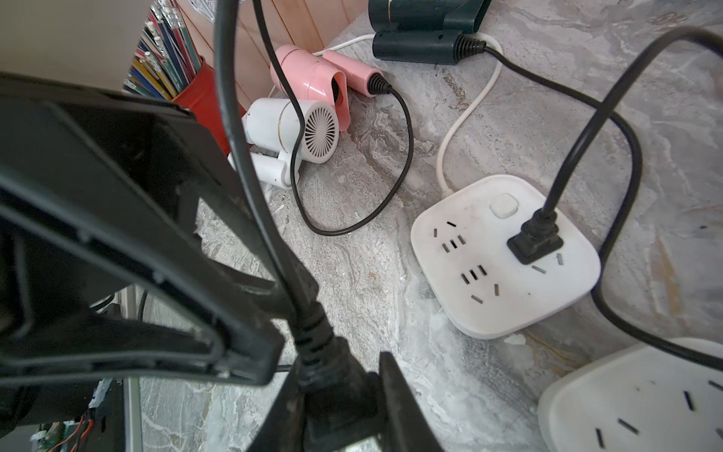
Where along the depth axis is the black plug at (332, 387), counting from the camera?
2.7 in
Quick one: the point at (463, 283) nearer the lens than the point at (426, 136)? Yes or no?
Yes
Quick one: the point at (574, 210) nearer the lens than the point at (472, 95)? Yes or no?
Yes
